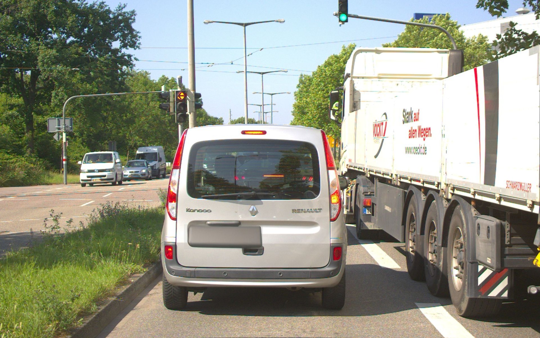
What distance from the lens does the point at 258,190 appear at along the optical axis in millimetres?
8821

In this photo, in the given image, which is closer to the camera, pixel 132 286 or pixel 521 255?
pixel 521 255

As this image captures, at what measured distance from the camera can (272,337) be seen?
7.95 metres

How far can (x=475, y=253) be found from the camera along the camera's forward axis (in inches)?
333

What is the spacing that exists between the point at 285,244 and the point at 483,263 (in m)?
1.77

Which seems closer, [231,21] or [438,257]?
[438,257]

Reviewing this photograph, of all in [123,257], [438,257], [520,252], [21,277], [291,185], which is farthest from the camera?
[123,257]

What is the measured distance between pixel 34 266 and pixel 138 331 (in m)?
2.26

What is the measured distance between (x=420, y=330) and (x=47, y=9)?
2661 inches

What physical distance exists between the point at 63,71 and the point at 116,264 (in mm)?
61971

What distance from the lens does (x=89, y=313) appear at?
8020 mm

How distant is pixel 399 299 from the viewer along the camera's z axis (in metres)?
10.1

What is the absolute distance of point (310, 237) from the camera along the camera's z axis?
8.78 metres

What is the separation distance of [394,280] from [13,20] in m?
64.2

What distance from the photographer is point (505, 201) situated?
706 cm

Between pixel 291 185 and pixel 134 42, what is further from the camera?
pixel 134 42

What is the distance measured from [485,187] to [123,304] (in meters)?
3.54

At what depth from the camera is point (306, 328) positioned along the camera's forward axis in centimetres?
843

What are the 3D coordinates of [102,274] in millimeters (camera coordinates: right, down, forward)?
(-1713, 1118, 9966)

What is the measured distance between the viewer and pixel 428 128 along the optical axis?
1067 cm

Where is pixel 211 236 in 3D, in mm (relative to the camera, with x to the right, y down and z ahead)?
(-524, 653, 8925)

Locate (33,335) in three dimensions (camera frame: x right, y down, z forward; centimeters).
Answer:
(-163, 117, 669)

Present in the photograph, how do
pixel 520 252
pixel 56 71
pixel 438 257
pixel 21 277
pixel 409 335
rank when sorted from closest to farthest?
1. pixel 520 252
2. pixel 409 335
3. pixel 21 277
4. pixel 438 257
5. pixel 56 71
